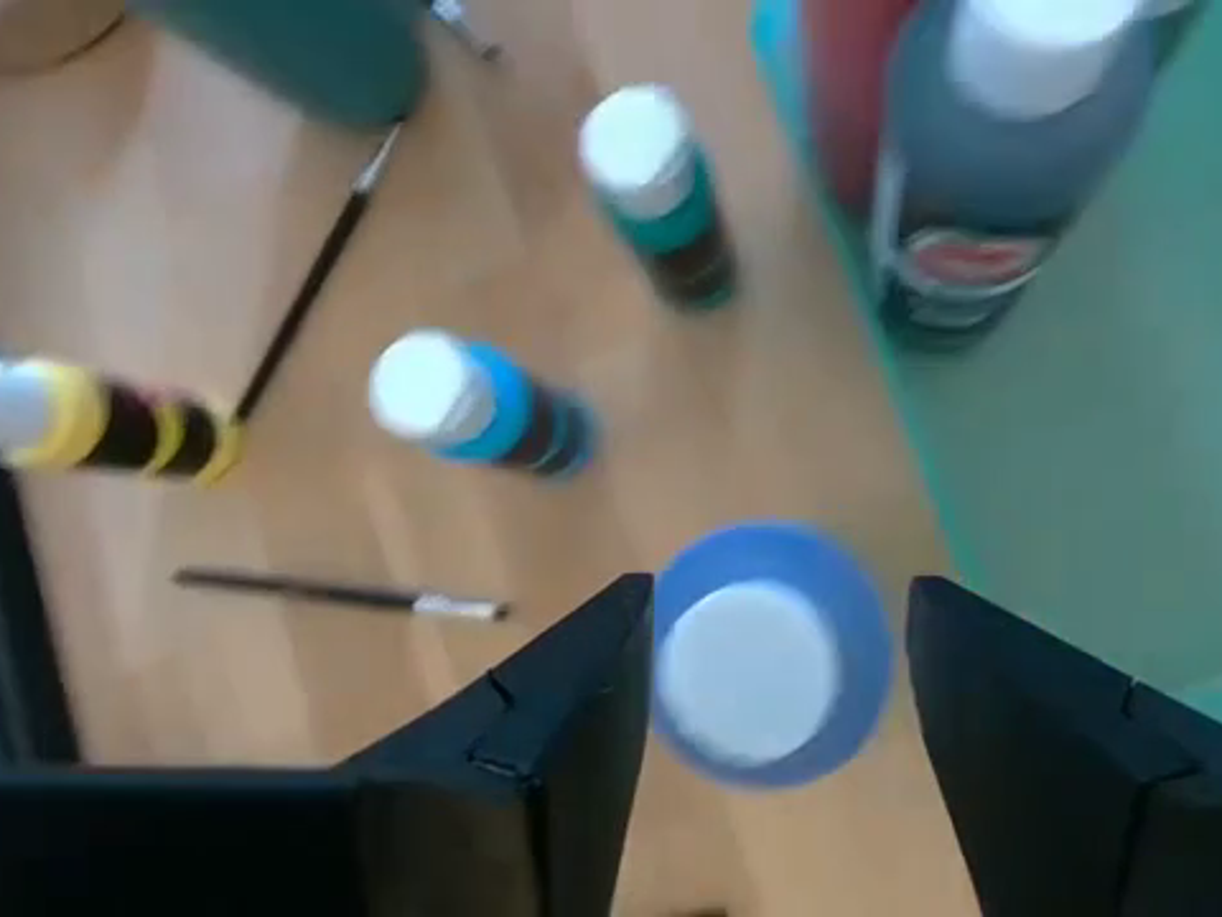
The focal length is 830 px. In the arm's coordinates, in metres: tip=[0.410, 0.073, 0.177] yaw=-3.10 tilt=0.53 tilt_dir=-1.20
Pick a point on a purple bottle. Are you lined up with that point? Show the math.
Purple bottle: pixel (759, 658)
Spot straight below the gripper: (790, 608)
Offset right in the picture ≈ -0.005 m
Offset up in the picture ≈ -0.008 m
Picture right, in the arm's axes = (cos(yaw), sin(yaw)) = (cos(-3.10), sin(-3.10)) = (-0.999, -0.042)
Picture up, in the arm's axes = (-sin(yaw), cos(yaw)) = (0.042, -0.999)
Move = offset right * picture right + offset up * picture up = -0.005 * (-0.999, -0.042) + (-0.008) * (0.042, -0.999) = (0.005, 0.008) m
Goal = tip + move = (0.410, 0.073) + (0.005, 0.008) = (0.415, 0.081) m
Length of the move = sqrt(0.005^2 + 0.008^2) = 0.009 m
Lined up (within 0.02 m)? 0.009 < 0.02, so yes
